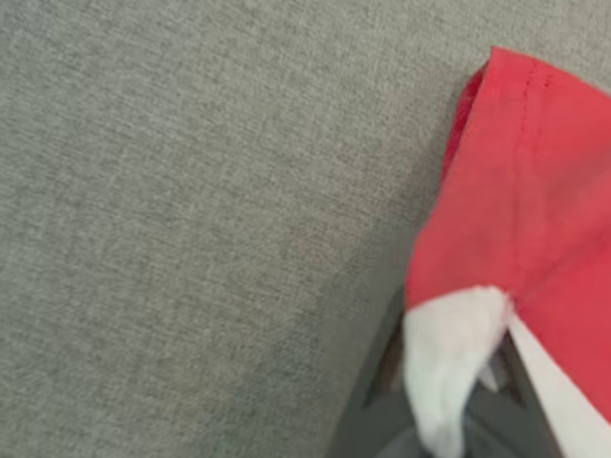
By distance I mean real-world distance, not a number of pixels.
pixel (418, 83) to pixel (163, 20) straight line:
71 mm.
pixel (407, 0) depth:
214 mm.
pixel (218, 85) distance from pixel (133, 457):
90 mm.
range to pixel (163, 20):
183 mm.
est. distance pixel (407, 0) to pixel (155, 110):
89 mm.
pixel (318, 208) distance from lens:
177 mm.
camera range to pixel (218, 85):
181 mm.
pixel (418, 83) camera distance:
203 mm.
